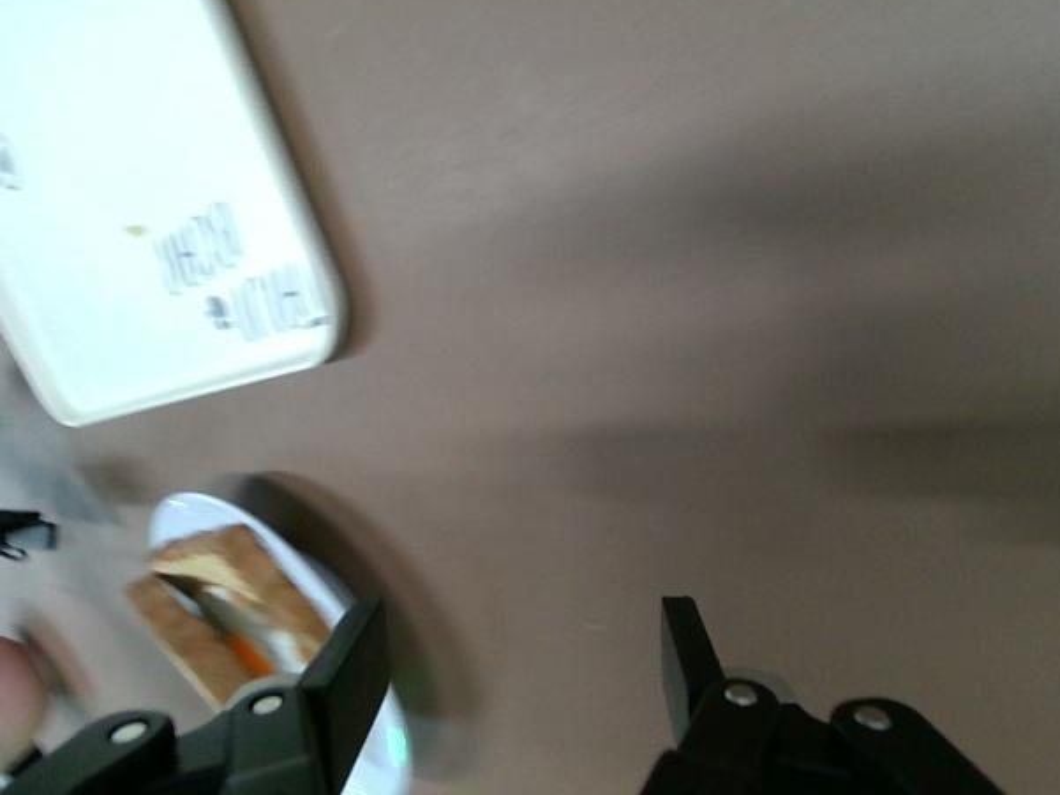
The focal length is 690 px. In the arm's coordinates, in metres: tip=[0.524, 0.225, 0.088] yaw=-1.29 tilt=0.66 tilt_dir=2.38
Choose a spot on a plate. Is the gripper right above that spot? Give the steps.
Plate: at (394, 767)
Spot straight below the gripper: (677, 459)
Offset right in the image ~ -0.138 m
Offset up in the image ~ -0.225 m
Image right, in the arm's axes = (cos(yaw), sin(yaw)) = (cos(-1.29), sin(-1.29)) = (0.277, -0.961)
Image up, in the arm's axes = (-sin(yaw), cos(yaw)) = (0.961, 0.277)
Move = offset right * image right + offset up * image up = -0.138 * (0.277, -0.961) + (-0.225) * (0.961, 0.277) = (-0.254, 0.070) m
Goal = tip + move = (0.524, 0.225) + (-0.254, 0.070) = (0.270, 0.295) m
Length of the move = sqrt((-0.254)**2 + 0.070**2) = 0.263 m
Lined up (within 0.02 m)? 0.263 >= 0.02, so no
